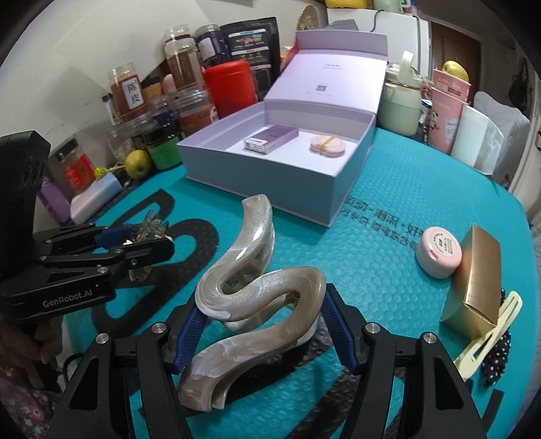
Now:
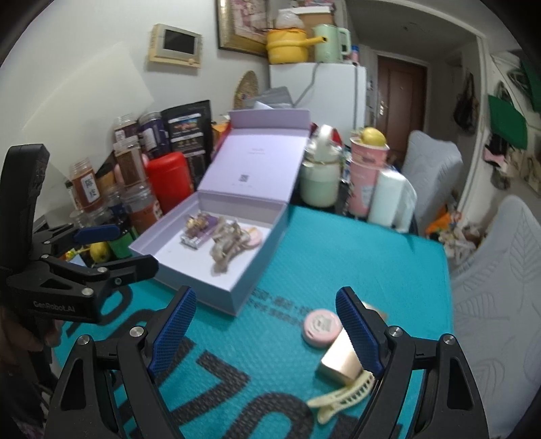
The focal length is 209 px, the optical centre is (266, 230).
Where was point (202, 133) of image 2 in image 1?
[268, 48]
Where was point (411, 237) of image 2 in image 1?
[493, 182]
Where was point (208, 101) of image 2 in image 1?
[274, 18]
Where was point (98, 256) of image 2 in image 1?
[135, 169]
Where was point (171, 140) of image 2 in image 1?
[231, 53]
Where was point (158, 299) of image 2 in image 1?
[211, 206]
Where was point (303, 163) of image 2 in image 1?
[385, 82]
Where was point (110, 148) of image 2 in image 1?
[158, 60]
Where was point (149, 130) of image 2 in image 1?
[207, 39]
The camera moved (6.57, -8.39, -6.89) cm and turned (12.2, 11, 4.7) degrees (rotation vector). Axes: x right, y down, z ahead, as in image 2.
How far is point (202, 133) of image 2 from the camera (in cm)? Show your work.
In image 1: (268, 48)
Lens distortion: too large to triangulate
Estimated depth ≈ 48.1 cm
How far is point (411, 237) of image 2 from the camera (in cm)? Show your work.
In image 1: (493, 182)
Lens distortion: too large to triangulate
Estimated depth ≈ 36.1 cm
